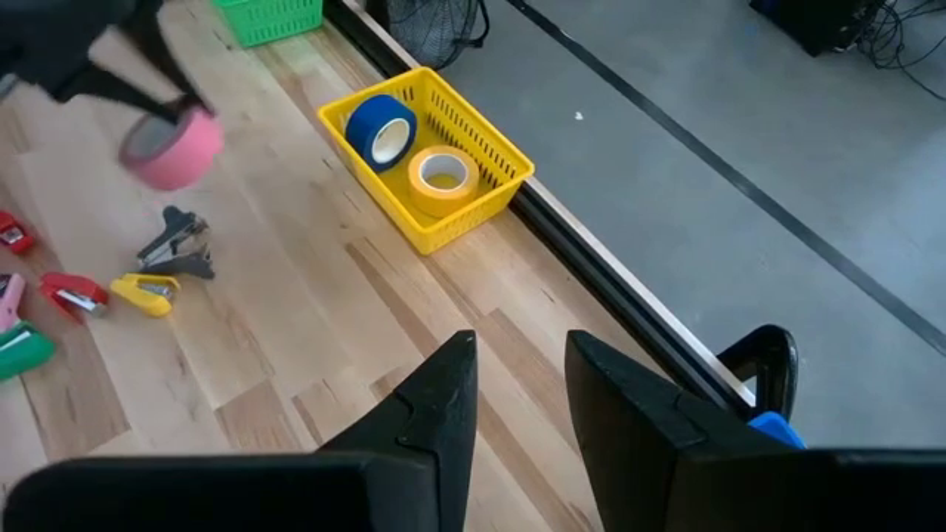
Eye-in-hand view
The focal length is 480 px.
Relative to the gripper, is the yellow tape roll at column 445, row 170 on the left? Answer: yes
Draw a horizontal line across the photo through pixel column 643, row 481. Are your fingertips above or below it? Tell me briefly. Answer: The fingertips appear above pixel column 643, row 481 in the photo.
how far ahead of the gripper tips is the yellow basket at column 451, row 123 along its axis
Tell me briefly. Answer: Around 14.0 inches to go.
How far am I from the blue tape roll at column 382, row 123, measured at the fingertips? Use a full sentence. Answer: The fingertips are 12.6 inches from the blue tape roll at column 382, row 123.
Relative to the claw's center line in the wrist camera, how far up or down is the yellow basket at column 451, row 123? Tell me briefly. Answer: You need 1.0 inches up.
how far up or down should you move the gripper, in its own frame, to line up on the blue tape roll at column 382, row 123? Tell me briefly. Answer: Shift 1.1 inches up.
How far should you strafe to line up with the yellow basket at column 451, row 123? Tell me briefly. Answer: Roughly 1.5 inches to the left.
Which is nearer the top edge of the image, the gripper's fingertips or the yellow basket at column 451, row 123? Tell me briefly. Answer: The yellow basket at column 451, row 123 is nearer the top of the image than the gripper's fingertips.
